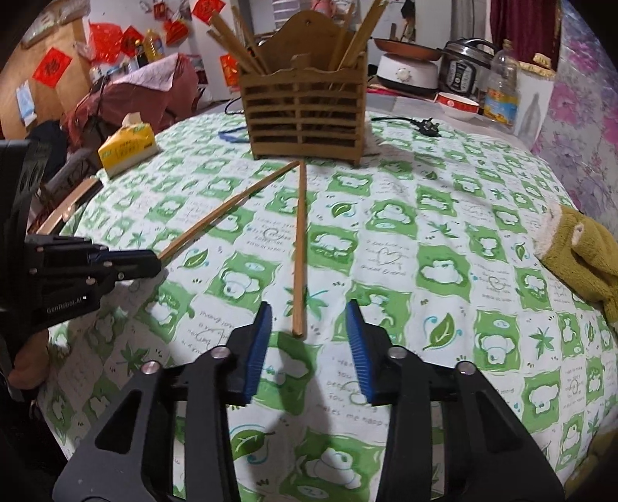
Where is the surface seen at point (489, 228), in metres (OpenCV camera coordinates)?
(0.175, -0.019, 0.181)

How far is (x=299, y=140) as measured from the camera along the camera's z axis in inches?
10.42

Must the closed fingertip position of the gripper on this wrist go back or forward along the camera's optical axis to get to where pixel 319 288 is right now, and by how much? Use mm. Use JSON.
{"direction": "forward", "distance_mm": 24}

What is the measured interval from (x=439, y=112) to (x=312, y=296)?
64.6 centimetres

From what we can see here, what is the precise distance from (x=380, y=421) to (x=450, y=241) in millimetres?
146

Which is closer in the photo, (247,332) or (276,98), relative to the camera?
(247,332)

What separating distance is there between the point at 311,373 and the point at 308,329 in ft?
0.089

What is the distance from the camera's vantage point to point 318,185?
0.239 metres

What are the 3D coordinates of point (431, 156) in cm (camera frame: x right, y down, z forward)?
(17.0, -12.7, 28.2)

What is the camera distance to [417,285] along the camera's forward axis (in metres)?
0.148

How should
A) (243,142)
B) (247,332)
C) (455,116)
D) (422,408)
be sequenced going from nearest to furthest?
(422,408) < (247,332) < (243,142) < (455,116)

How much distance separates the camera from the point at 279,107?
23.9 centimetres

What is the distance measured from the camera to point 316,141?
26.5 centimetres

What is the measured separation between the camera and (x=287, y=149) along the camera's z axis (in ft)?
0.908

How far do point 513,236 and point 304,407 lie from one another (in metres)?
0.238

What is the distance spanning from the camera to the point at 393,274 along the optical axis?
0.156 meters

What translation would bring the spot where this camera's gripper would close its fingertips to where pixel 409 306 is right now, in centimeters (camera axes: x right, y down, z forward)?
(6.2, 0.1, 0.8)

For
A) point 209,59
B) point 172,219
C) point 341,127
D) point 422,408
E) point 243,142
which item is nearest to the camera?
point 422,408

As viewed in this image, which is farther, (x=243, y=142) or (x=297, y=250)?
(x=243, y=142)

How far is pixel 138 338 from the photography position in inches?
5.00

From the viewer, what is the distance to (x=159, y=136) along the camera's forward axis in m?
0.468

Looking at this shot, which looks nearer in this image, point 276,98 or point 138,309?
point 138,309

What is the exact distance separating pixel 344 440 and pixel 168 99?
2.032 meters

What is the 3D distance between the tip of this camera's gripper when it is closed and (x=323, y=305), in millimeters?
17

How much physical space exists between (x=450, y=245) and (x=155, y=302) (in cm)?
23.7

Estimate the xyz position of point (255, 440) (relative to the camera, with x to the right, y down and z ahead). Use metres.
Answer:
(-0.027, 0.098, 0.089)

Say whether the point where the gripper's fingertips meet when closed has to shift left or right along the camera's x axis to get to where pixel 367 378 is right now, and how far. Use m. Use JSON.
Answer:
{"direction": "right", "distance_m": 0.018}
